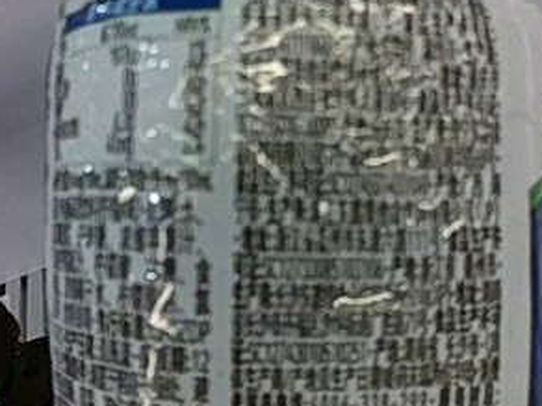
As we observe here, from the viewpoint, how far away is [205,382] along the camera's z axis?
5.6 centimetres

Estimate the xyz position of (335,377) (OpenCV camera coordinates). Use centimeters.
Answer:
(0.6, 1.6, 5.7)

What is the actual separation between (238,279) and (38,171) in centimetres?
64.2

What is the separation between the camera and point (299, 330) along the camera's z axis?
0.06 metres

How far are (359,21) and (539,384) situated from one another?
0.04 meters

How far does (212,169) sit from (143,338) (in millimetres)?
17

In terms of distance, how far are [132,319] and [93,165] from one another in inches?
0.59

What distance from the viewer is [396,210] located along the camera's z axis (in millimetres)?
58

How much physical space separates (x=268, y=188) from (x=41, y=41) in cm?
58.3

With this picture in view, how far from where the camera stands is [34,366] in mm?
551

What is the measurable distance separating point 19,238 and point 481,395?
2.287 ft

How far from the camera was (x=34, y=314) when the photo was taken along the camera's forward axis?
2.156ft

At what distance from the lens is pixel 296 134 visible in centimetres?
5.7

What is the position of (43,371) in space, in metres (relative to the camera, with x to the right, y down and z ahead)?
(-0.209, 0.161, 0.554)

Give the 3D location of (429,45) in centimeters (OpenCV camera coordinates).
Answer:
(1.5, -1.5, 5.9)

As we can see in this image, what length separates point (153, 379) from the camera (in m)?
0.06

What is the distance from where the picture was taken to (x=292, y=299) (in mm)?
56

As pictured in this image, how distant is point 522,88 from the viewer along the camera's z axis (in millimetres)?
62
